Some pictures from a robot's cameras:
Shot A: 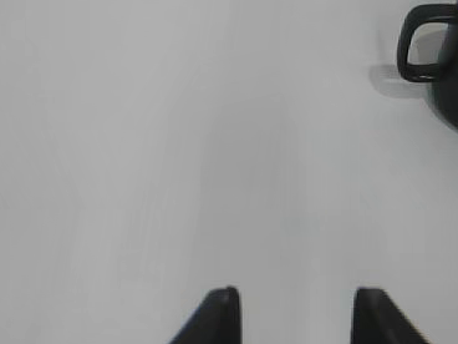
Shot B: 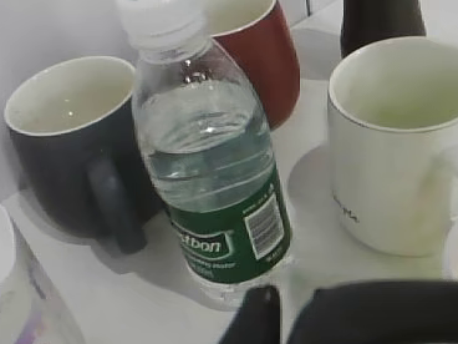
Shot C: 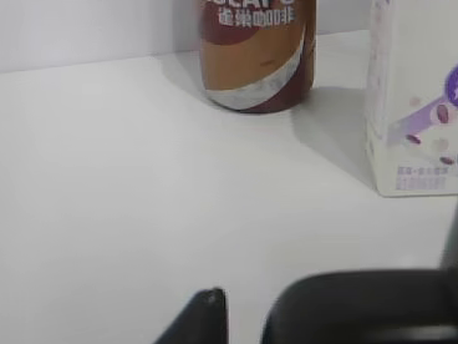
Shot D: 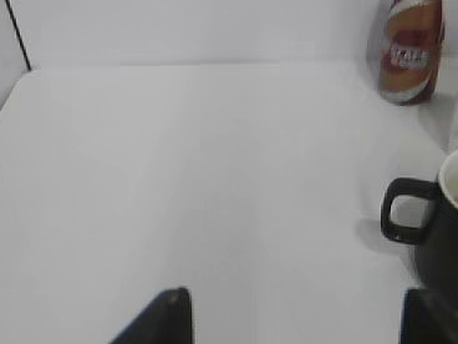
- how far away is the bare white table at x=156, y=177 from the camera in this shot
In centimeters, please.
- 53.8 centimeters
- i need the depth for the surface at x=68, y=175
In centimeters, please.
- 54.9 centimeters
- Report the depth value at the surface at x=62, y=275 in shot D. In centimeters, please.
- 46.3 centimeters
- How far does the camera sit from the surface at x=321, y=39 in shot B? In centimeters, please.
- 52.2 centimeters
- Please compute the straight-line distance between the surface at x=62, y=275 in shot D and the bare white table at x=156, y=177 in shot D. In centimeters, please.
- 11.9 centimeters
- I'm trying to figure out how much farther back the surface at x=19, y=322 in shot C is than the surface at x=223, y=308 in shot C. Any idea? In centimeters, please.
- 8.0 centimeters
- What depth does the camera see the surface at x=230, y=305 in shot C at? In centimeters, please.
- 18.9 centimeters
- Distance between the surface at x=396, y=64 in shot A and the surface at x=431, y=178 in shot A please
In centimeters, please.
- 11.2 centimeters
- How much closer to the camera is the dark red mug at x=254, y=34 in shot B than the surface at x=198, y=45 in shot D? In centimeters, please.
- 25.6 centimeters
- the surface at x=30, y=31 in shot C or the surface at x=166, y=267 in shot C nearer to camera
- the surface at x=166, y=267 in shot C
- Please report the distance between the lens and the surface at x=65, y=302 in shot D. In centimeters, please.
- 44.4 centimeters
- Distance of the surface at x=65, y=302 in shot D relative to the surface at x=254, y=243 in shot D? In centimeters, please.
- 14.1 centimeters
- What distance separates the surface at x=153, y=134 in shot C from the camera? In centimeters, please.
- 28.1 centimeters
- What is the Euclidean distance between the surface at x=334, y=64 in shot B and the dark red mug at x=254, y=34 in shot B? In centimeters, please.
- 11.0 centimeters
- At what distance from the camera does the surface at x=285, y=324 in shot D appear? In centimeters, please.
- 41.3 centimeters
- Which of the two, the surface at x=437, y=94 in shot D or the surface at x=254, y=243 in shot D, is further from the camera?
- the surface at x=437, y=94 in shot D
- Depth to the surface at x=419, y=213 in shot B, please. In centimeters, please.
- 30.5 centimeters
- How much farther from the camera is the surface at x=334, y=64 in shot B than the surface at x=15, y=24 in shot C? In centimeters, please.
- 15.7 centimeters
